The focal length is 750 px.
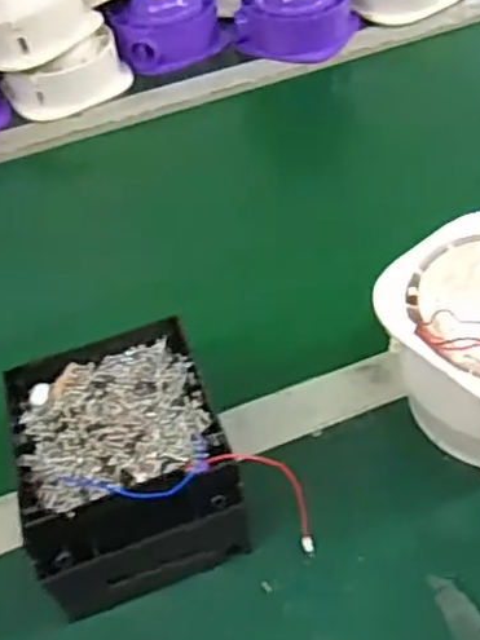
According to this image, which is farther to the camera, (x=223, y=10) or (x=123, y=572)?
(x=223, y=10)

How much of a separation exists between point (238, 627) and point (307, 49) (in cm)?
62.2

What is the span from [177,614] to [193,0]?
693 millimetres

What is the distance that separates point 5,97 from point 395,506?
0.616 m

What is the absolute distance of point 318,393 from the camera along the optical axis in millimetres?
534

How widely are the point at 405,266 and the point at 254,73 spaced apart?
1.519 feet

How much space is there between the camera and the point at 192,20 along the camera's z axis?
2.828ft

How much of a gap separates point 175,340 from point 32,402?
98mm

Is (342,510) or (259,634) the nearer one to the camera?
(259,634)

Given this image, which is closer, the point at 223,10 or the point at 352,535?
the point at 352,535

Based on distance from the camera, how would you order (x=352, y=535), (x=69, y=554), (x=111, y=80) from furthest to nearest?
(x=111, y=80), (x=352, y=535), (x=69, y=554)

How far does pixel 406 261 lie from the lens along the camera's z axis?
48.2 cm

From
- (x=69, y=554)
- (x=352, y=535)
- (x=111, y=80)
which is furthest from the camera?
(x=111, y=80)

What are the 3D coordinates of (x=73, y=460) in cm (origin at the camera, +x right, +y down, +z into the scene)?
(-9.7, 8.1, 44.9)

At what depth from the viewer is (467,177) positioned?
1.108m

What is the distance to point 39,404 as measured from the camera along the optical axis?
484mm

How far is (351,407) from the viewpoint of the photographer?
525mm

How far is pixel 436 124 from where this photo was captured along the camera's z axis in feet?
3.582

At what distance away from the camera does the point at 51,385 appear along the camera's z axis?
1.608ft

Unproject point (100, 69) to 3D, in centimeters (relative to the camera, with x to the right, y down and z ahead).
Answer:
(-15.7, -28.1, 82.0)

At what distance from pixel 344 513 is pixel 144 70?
1.910ft

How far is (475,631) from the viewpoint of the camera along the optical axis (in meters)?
0.422

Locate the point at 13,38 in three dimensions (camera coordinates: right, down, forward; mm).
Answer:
(-235, -292, 755)
